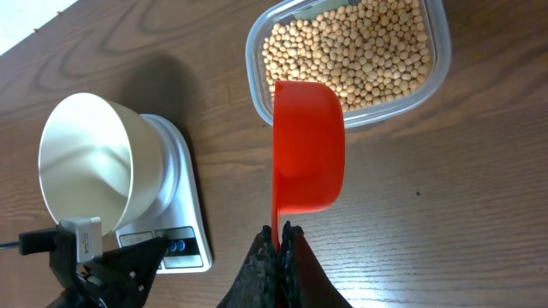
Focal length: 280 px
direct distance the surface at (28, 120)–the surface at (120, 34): 29.0 centimetres
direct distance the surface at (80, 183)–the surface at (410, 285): 41.3 centimetres
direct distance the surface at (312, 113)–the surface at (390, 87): 15.6 centimetres
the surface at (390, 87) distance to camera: 22.7 centimetres
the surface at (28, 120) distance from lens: 53.8 centimetres
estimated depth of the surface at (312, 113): 10.1 centimetres
